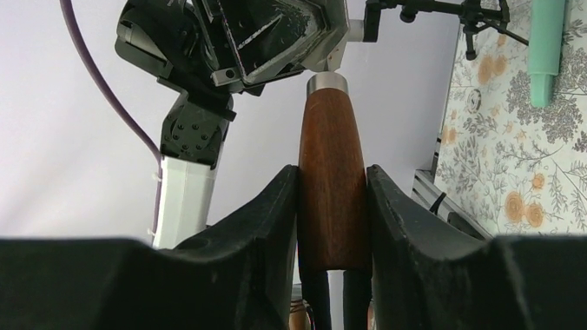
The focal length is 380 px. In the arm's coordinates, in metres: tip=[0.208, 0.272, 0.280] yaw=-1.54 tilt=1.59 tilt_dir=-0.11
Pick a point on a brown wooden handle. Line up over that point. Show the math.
Brown wooden handle: pixel (333, 148)
Where the gripper would land: right of the image
Error right in the image ~ 0.019 m, after correcting for the viewing angle (in raw pixels, the point is left of the landing spot)
Error up in the image ~ -0.006 m
Image right, in the arm's axes = (cos(yaw), sin(yaw)) = (cos(-1.54), sin(-1.54)) = (0.031, -1.000)
Image up, in the arm's axes = (-sin(yaw), cos(yaw)) = (1.000, 0.031)
Move = error right * image right + error up * image up = 0.019 * (0.031, -1.000) + (-0.006) * (1.000, 0.031) = (-0.005, -0.019) m
Target = tip + move = (0.208, 0.272) + (-0.005, -0.019) = (0.203, 0.253) m
Distance to move = sqrt((-0.005)**2 + (-0.019)**2) = 0.01965 m
Already lined up (within 0.02 m)? 0.01965 < 0.02, so yes
